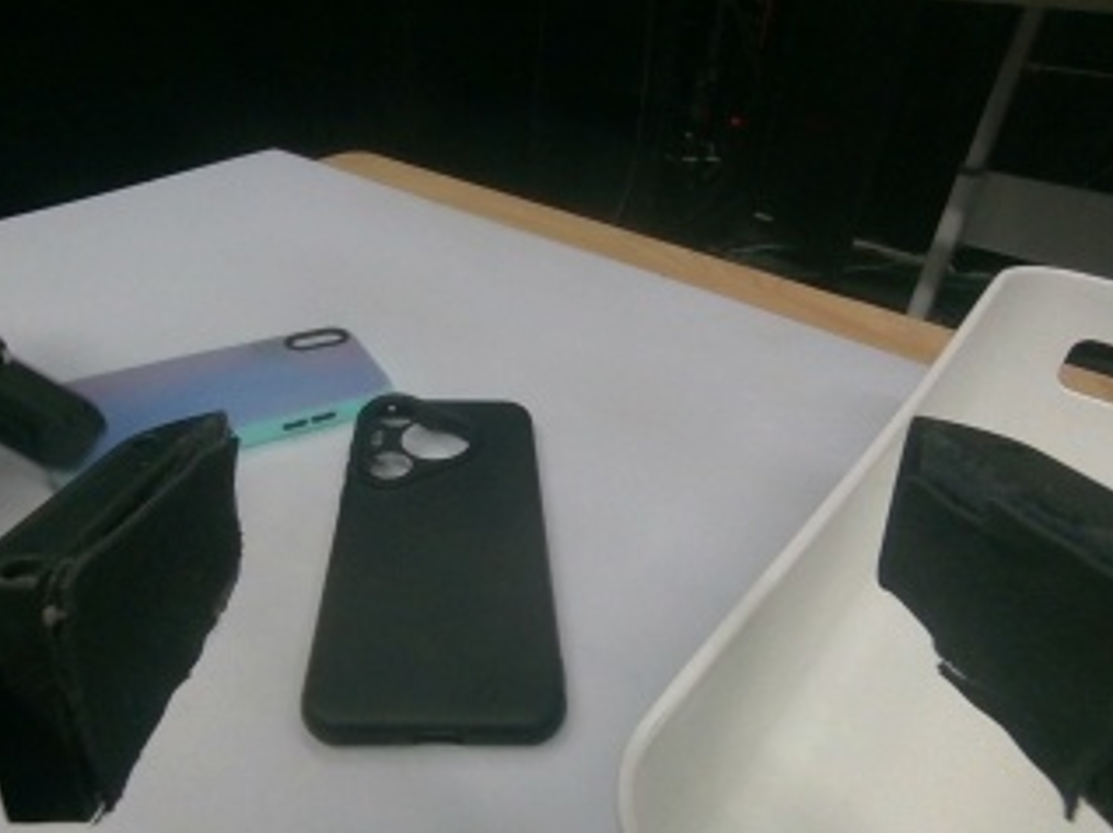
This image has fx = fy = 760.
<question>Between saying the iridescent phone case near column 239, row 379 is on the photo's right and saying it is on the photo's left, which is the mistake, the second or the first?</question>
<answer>the first</answer>
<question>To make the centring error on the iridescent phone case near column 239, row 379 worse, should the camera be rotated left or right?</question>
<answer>right</answer>
